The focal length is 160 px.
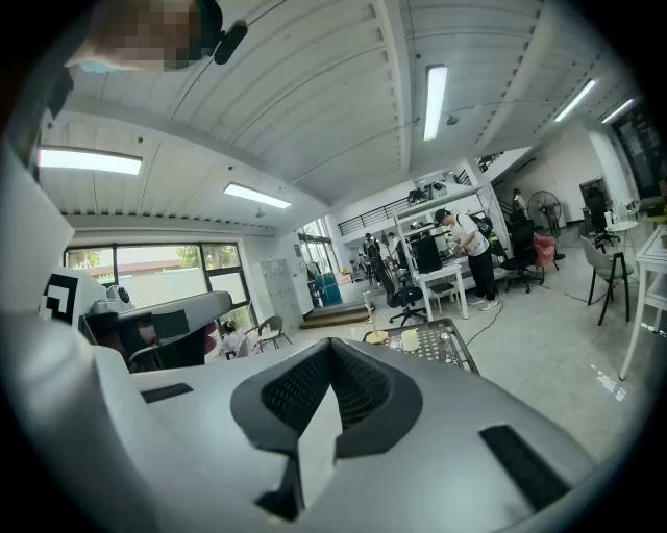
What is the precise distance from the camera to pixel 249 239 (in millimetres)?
3521

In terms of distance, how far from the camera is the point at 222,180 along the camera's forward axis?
1777 millimetres

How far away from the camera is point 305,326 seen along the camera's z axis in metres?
3.52

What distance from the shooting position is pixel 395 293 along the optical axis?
7.947 feet

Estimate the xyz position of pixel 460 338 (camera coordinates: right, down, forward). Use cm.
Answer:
(67.5, 40.4, 66.1)

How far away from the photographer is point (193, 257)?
2.51 m

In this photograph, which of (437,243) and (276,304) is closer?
(437,243)

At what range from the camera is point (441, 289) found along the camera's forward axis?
2.13m

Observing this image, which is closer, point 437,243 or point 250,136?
point 250,136

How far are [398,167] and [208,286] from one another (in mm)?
4575

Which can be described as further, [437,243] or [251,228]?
[251,228]

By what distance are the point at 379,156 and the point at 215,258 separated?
3.82m

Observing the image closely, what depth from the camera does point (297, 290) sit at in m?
3.92

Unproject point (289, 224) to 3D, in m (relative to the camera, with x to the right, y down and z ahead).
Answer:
(-1.245, -1.092, 4.177)

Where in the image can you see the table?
(456, 350)

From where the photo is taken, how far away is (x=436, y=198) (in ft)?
8.01

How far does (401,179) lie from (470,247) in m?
2.10

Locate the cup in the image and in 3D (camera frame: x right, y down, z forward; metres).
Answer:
(410, 340), at (0.393, 0.401, 0.721)

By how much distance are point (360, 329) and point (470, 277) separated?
2.40 meters
